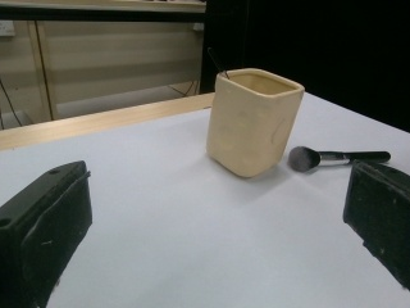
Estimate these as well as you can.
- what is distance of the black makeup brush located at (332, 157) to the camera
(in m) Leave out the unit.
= 0.384
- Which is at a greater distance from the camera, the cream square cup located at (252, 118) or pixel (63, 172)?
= cream square cup located at (252, 118)
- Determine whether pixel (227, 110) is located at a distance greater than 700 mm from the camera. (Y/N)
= N.
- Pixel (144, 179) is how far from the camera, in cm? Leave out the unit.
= 31.3
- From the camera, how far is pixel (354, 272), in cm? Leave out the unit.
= 24.8
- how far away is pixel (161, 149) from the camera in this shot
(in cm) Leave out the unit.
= 37.1
